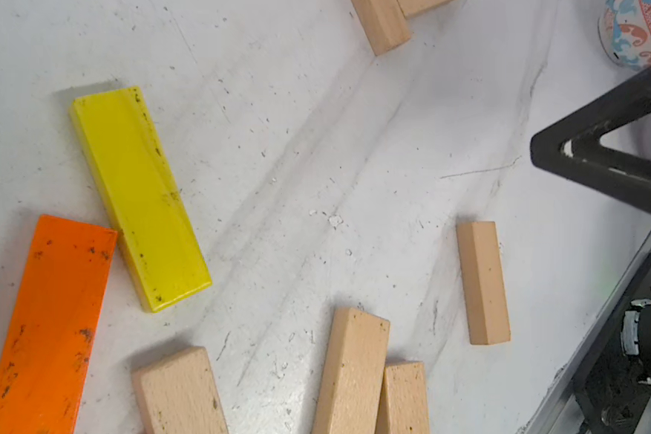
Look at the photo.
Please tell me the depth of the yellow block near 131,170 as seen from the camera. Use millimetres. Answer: Roughly 211 millimetres from the viewpoint.
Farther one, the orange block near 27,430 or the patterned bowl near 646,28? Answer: The patterned bowl.
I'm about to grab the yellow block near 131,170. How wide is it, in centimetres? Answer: Looks like 3.0 centimetres.
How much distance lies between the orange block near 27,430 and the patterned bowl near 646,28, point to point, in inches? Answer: My estimate is 21.7 inches.
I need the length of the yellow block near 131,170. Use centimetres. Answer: Around 8.8 centimetres, longest side.
